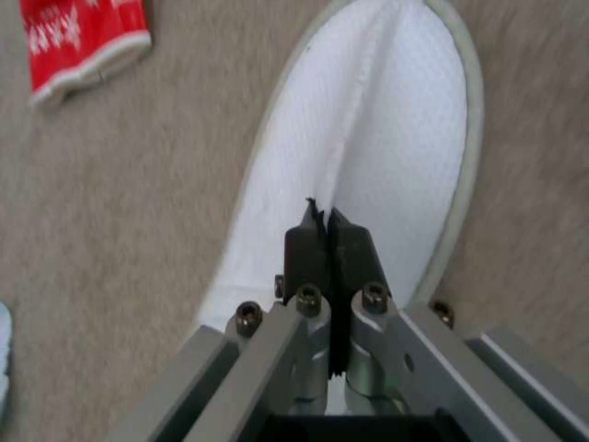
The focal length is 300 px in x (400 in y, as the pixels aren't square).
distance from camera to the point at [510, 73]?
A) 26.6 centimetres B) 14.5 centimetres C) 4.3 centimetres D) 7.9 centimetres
B) 14.5 centimetres
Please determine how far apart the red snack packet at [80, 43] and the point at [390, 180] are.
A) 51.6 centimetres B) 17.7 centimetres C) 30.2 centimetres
C) 30.2 centimetres
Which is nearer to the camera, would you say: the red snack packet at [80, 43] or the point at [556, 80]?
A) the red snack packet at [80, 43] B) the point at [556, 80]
B) the point at [556, 80]
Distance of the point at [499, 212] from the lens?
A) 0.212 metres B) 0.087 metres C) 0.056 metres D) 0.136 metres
D) 0.136 metres
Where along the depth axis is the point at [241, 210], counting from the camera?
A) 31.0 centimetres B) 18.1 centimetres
B) 18.1 centimetres
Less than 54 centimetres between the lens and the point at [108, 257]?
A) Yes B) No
A) Yes
